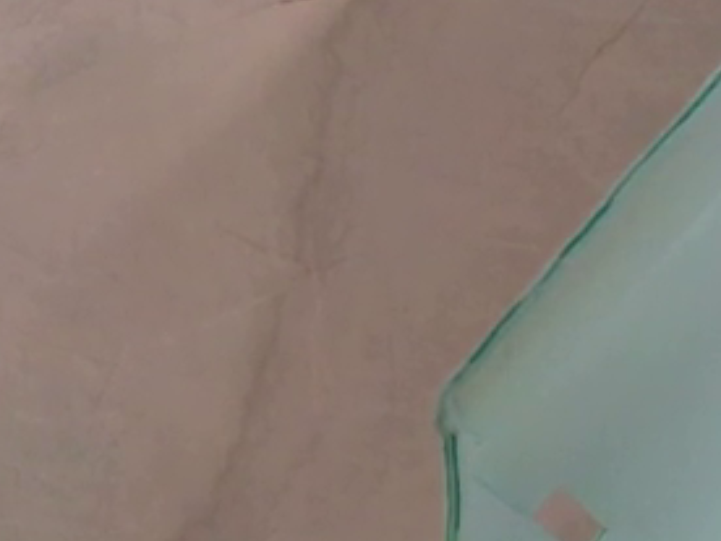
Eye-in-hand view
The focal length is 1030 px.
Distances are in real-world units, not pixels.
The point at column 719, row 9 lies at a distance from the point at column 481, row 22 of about 5.3 centimetres.
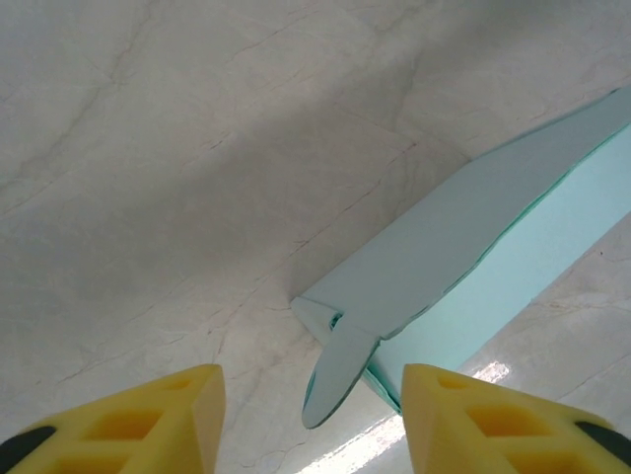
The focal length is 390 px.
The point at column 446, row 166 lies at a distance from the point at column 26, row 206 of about 25.3 centimetres.
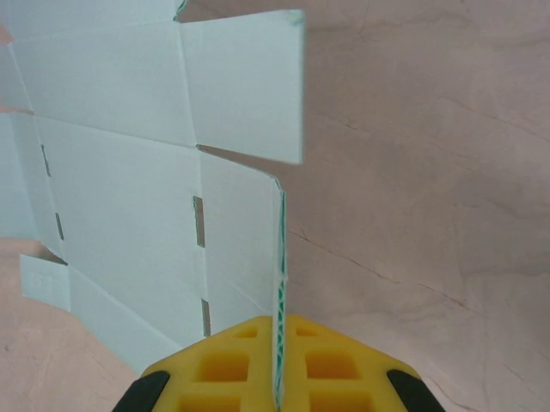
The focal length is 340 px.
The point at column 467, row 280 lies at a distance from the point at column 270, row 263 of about 14.6 centimetres.
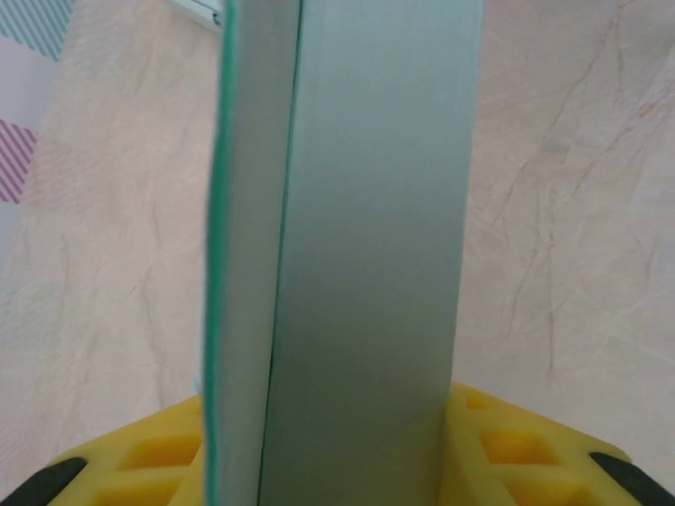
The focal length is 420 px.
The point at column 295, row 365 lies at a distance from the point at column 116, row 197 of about 35.0 centimetres.
